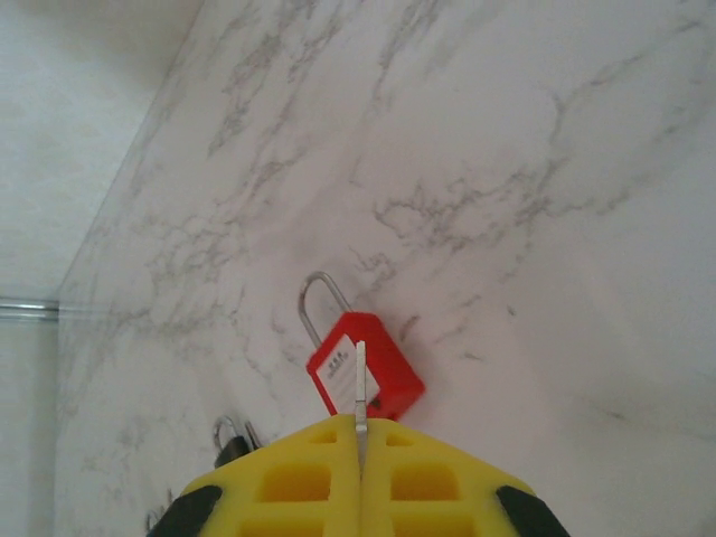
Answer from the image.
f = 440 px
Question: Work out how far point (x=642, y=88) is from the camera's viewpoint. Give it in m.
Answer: 0.138

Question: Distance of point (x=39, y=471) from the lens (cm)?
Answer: 68.6

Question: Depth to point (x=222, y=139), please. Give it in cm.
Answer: 35.6

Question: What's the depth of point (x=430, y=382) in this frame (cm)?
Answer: 18.3

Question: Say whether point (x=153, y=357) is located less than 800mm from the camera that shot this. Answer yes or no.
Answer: yes

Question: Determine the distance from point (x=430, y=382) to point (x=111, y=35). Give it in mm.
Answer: 460

